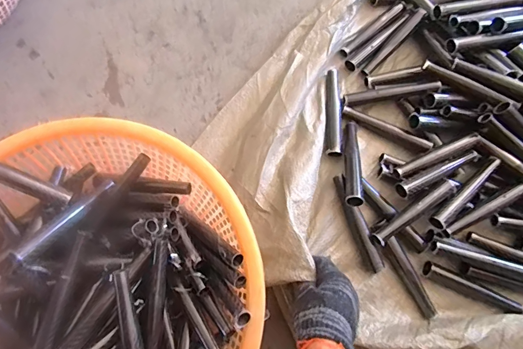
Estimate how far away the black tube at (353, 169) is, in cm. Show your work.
Opposite edges: (350, 121), (354, 206)
True size ≈ 12.8 cm
Apparent size = √((354 - 350)² + (206 - 121)²) = 85 px
Focal length ≈ 370 px
Depth = focal length × true size / apparent size = 370 × 12.8 / 85 = 55.7 cm
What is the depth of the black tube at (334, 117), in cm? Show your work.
Opposite edges: (333, 68), (333, 156)
True size ≈ 14.2 cm
Apparent size = 156 - 68 = 88 px
Depth = focal length × true size / apparent size = 370 × 14.2 / 88 = 59.7 cm
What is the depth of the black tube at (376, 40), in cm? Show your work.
Opposite edges: (346, 68), (409, 13)
True size ≈ 14.6 cm
Apparent size = √((409 - 346)² + (68 - 13)²) = 84 px
Depth = focal length × true size / apparent size = 370 × 14.6 / 84 = 64.3 cm
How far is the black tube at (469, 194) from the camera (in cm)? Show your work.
Opposite edges: (434, 226), (500, 161)
True size ≈ 14.0 cm
Apparent size = √((500 - 434)² + (226 - 161)²) = 93 px
Depth = focal length × true size / apparent size = 370 × 14.0 / 93 = 55.7 cm
